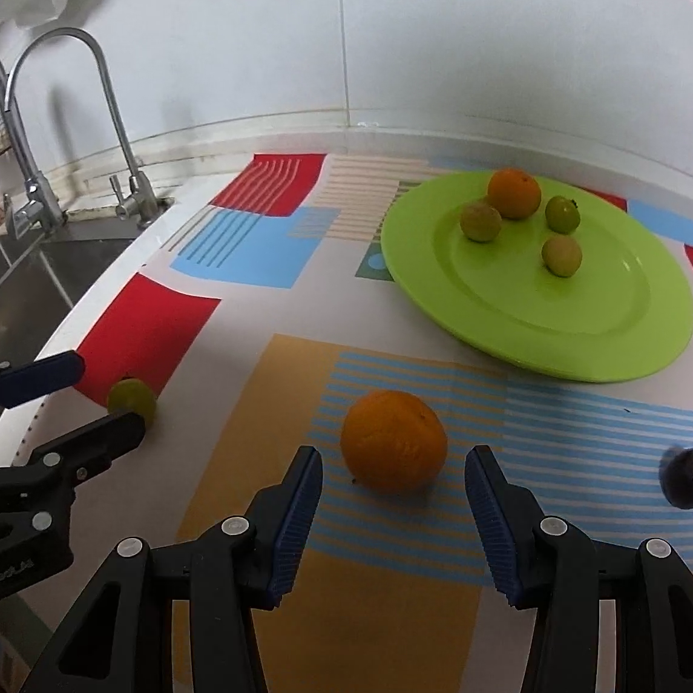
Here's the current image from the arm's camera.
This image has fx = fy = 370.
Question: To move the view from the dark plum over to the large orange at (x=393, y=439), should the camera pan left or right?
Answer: left

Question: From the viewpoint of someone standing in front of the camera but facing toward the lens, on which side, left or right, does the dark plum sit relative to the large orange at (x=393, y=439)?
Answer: left

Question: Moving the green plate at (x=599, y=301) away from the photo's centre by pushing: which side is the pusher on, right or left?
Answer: left

